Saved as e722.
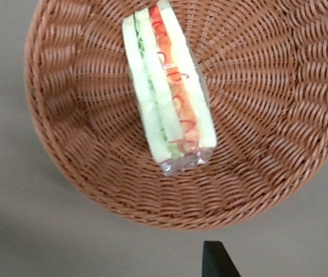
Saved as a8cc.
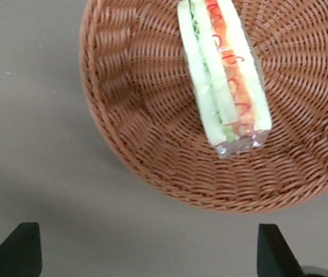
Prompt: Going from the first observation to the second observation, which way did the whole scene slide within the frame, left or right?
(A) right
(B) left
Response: A

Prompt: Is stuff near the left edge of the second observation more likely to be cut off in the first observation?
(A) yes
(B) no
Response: A

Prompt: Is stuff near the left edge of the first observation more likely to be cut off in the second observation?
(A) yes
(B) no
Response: B

